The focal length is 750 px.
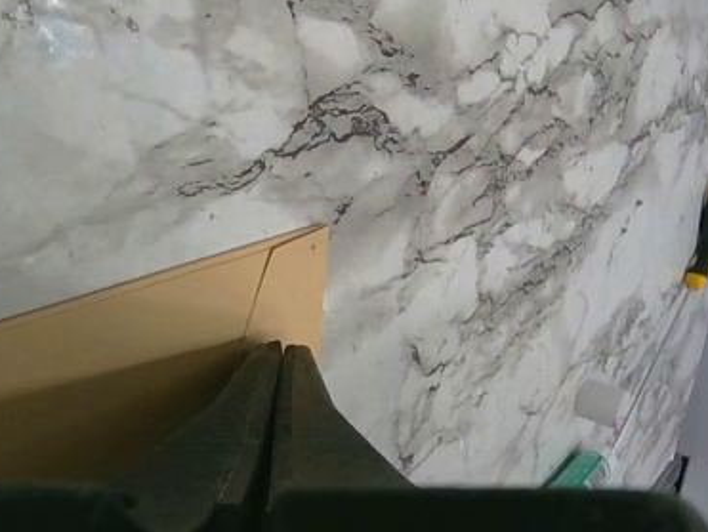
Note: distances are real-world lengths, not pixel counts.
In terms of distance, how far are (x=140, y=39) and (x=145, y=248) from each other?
0.033m

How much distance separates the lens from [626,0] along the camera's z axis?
284 mm

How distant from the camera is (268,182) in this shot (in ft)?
0.460

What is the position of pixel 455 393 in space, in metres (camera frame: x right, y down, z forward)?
(0.032, 0.041, 0.243)

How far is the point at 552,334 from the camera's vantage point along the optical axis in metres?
0.314

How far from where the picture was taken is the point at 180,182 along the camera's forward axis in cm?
12.2

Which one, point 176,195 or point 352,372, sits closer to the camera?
point 176,195

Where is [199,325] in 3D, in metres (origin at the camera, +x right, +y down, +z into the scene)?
(-0.028, 0.011, 0.135)

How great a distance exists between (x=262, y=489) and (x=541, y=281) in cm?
21.7

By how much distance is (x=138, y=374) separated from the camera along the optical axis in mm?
126

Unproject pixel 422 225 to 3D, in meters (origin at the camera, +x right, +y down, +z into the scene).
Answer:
(0.018, -0.010, 0.195)

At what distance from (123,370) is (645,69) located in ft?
0.927

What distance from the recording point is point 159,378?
0.426 feet

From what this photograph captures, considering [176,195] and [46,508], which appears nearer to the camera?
[46,508]

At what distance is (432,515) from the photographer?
0.034 m

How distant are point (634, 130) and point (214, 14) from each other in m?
0.262

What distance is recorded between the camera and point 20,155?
0.097 metres

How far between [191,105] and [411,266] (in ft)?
0.295

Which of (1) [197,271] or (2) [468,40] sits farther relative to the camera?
(2) [468,40]

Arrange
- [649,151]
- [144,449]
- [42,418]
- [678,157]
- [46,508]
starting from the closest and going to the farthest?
[46,508] < [42,418] < [144,449] < [649,151] < [678,157]

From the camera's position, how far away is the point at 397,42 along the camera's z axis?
0.164 meters

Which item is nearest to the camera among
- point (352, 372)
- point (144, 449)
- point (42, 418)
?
point (42, 418)
